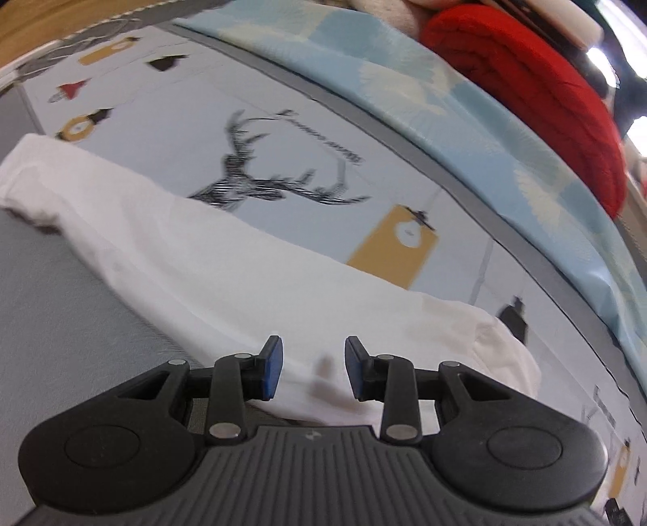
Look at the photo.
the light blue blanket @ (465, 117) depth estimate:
43.7 centimetres.
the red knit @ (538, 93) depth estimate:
36.3 centimetres.
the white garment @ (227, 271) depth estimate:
23.6 centimetres.
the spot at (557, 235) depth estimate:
37.7 centimetres.
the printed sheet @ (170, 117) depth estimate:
30.0 centimetres.
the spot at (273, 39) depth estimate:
42.9 centimetres.
